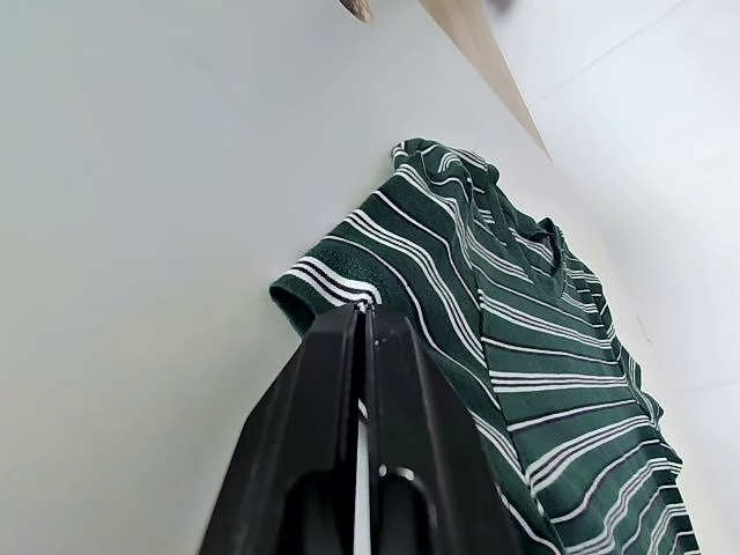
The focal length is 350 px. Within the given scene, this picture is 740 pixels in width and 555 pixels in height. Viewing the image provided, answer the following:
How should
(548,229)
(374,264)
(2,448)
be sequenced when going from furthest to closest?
(548,229)
(374,264)
(2,448)

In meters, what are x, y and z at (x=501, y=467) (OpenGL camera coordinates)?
(0.051, -0.067, -0.139)

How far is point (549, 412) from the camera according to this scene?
0.182m

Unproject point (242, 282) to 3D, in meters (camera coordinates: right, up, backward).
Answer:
(-0.036, 0.004, -0.096)

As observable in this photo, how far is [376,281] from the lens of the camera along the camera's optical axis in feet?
0.408

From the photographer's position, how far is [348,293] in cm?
11.4

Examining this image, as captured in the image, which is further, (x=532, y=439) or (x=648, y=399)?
(x=648, y=399)

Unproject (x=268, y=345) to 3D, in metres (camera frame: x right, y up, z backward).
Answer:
(-0.027, -0.012, -0.091)

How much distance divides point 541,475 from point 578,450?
0.043 metres

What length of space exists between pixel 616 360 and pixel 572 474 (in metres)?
0.202

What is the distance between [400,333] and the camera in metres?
0.077

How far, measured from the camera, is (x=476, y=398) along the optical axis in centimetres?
14.8

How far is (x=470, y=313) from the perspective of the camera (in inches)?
6.57

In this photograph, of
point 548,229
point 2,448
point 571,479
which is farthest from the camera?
point 548,229

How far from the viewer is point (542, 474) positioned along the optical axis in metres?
0.159

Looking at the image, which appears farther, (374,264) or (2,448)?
(374,264)

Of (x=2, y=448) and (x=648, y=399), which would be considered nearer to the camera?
(x=2, y=448)

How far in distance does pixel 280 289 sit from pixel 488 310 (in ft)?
0.398

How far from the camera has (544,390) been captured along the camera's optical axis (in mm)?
189

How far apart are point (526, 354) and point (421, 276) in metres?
0.091

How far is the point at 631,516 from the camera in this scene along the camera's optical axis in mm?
212

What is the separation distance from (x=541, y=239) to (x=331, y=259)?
0.276 meters
